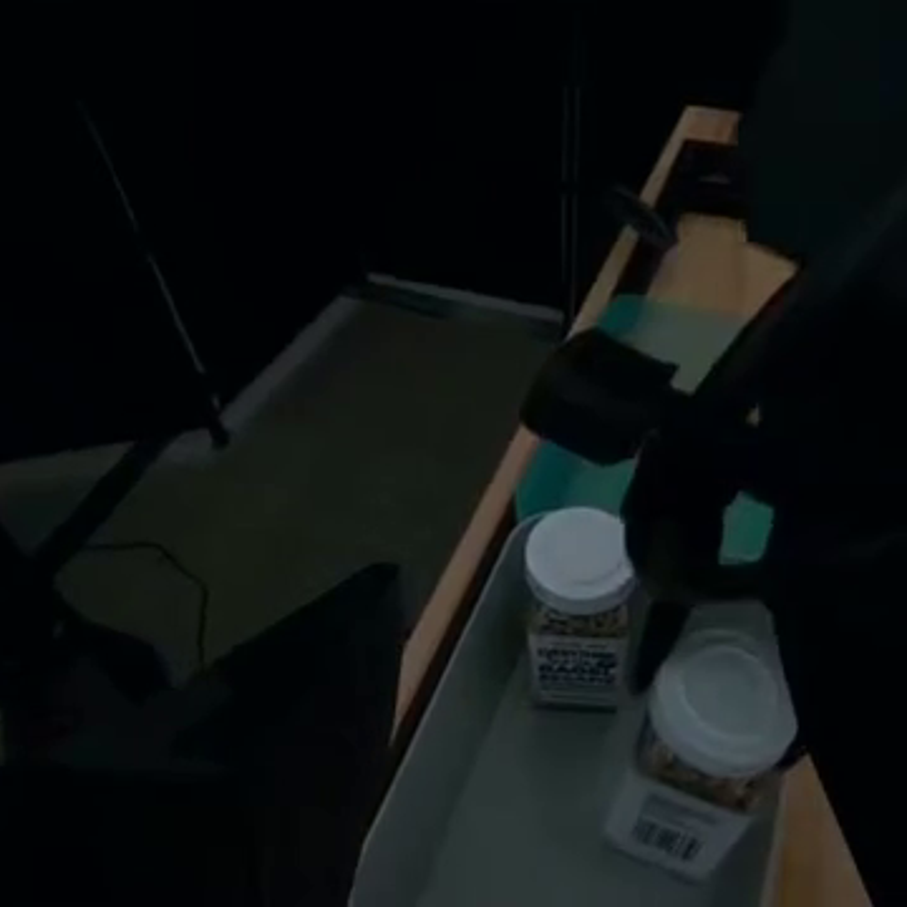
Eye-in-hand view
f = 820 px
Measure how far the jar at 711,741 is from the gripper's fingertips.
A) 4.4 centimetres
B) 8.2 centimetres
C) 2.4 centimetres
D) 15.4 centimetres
D) 15.4 centimetres
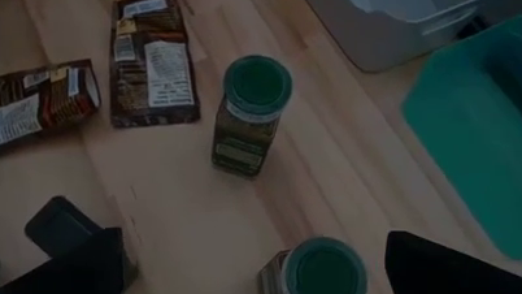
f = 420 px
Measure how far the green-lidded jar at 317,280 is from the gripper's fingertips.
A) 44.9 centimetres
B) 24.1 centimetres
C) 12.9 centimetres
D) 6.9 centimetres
C) 12.9 centimetres
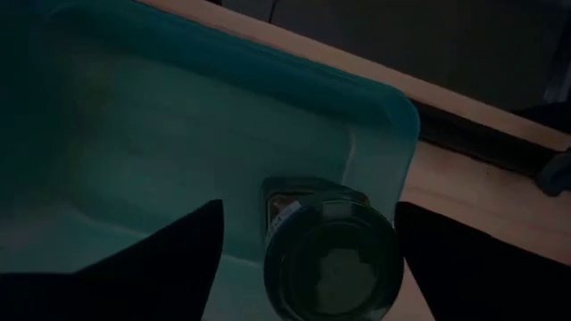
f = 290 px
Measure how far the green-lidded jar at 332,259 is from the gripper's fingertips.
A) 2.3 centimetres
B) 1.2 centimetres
A) 2.3 centimetres
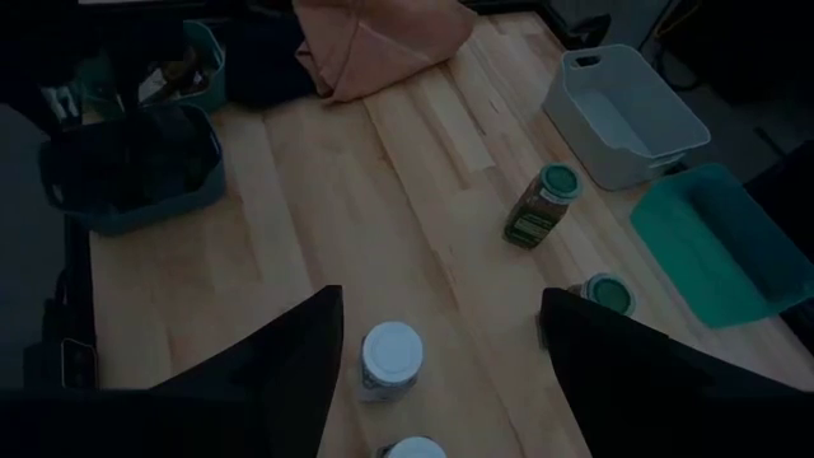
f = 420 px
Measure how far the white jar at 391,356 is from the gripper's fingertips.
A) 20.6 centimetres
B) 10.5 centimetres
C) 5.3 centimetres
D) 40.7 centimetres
A) 20.6 centimetres
